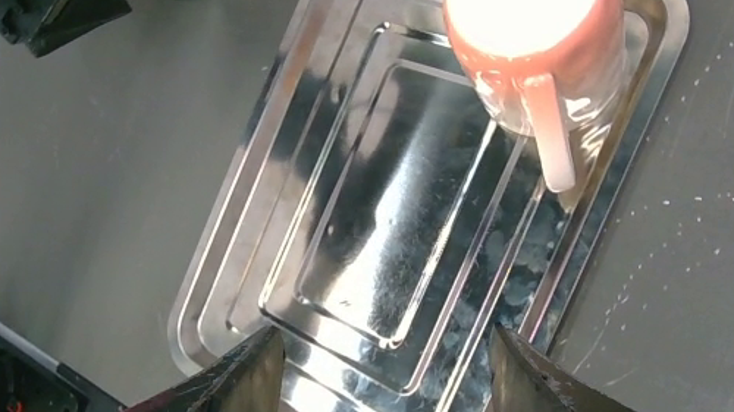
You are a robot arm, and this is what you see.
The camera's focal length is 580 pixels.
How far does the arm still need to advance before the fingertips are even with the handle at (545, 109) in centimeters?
15.0 cm
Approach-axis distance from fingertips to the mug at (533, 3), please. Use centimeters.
17.7 cm
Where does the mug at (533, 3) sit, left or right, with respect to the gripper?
right
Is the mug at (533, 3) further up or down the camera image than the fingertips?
up
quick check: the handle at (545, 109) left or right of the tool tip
right
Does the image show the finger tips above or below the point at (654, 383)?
above
